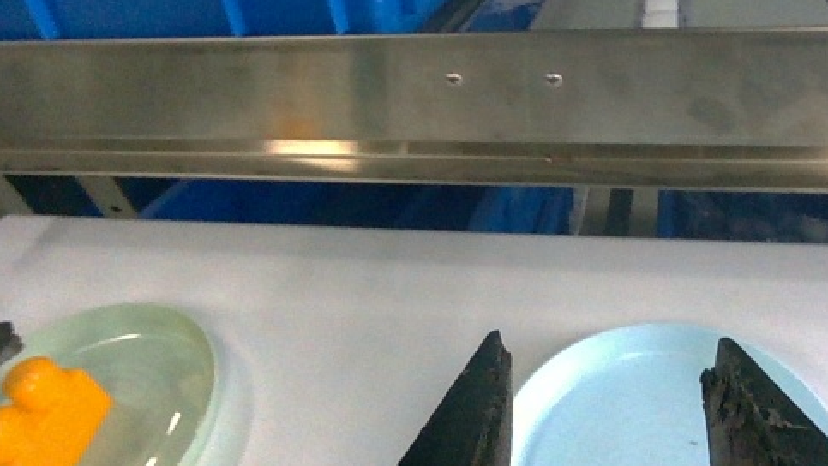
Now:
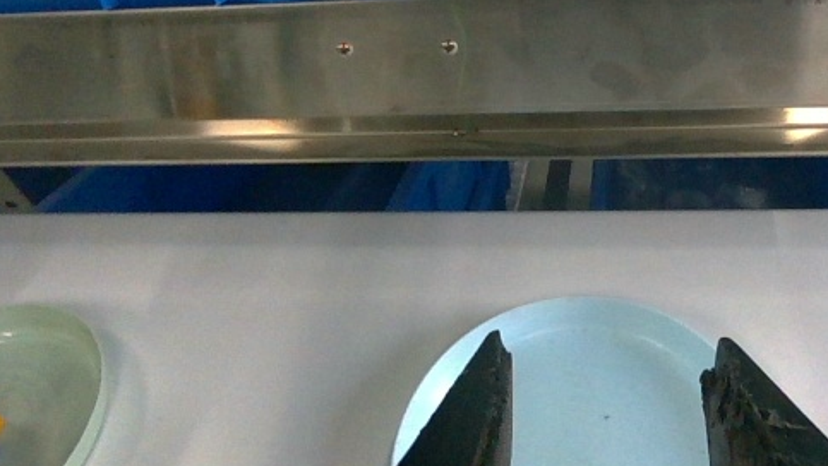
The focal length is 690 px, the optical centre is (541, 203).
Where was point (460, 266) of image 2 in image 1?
[545, 287]
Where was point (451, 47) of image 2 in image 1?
[556, 79]
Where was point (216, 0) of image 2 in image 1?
[338, 30]
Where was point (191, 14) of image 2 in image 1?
[313, 42]
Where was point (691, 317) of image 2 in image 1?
[778, 349]
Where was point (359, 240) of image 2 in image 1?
[447, 258]
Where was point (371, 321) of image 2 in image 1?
[460, 337]
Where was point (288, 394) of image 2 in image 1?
[383, 403]
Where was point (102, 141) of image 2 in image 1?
[218, 156]
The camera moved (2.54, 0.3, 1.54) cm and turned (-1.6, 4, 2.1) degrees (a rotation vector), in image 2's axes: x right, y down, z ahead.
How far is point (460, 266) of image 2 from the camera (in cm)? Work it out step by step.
In image 1: (545, 287)
Lens distortion: small
With the camera's turn undone = (545, 287) rotated by (1.6, -4, -2.1) degrees = (500, 268)
Shift in x = 500 - 460 = 40 px
Pixels from centre = 500 - 541 = -41 px
Depth = (focal length · move right - pixels from centre · move ahead) / shift = (690 · 2.54 - (-41) · 1.54) / 40 = (1752.6 - (-63.14)) / 40 = 1815.74 / 40 = 45.4 cm
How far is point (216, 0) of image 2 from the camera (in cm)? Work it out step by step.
In image 1: (338, 30)
Lens distortion: small
With the camera's turn undone = (338, 30) rotated by (1.6, -4, -2.1) degrees = (276, 14)
Shift in x = 276 - 216 = 60 px
Pixels from centre = 276 - 541 = -265 px
Depth = (focal length · move right - pixels from centre · move ahead) / shift = (690 · 2.54 - (-265) · 1.54) / 60 = (1752.6 - (-408.1)) / 60 = 2160.7 / 60 = 36.0 cm
